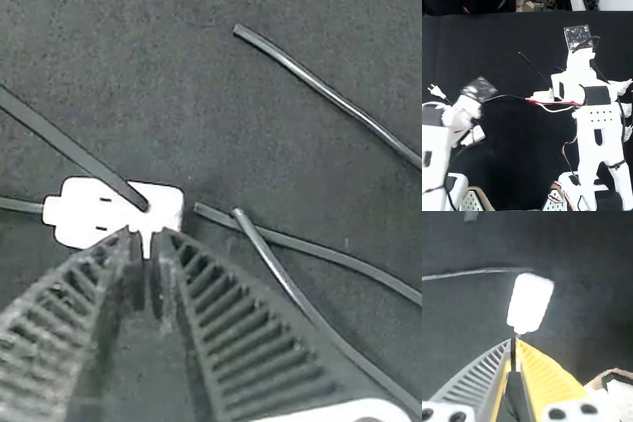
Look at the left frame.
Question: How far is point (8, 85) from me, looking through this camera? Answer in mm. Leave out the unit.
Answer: 259

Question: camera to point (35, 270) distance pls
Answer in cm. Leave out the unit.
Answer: 25.2

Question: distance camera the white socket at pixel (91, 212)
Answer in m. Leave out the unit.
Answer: 0.239

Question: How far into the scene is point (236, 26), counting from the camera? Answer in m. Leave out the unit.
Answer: 0.266

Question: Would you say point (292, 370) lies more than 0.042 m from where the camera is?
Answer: Yes

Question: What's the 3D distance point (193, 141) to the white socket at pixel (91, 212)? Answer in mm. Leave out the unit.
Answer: 57

